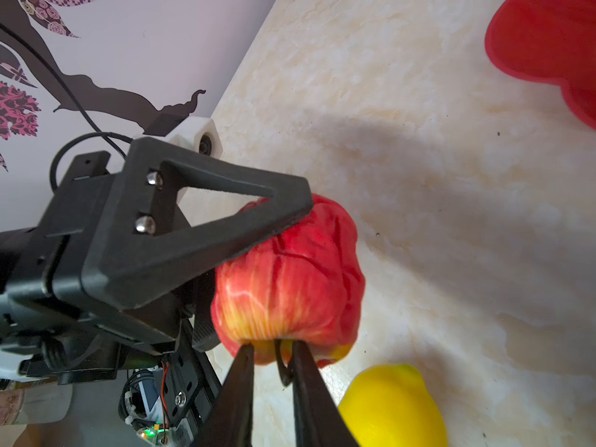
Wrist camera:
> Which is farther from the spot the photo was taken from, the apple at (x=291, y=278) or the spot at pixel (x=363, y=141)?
I'd go with the spot at pixel (x=363, y=141).
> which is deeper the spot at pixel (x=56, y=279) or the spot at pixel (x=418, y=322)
Farther: the spot at pixel (x=418, y=322)
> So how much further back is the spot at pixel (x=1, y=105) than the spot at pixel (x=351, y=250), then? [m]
It's 0.245 metres farther away.
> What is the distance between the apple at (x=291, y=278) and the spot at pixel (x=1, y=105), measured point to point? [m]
roughly 0.586 metres
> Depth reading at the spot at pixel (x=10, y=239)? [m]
Somewhere near 0.107 metres.
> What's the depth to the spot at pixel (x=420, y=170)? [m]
I'd estimate 0.245 metres.
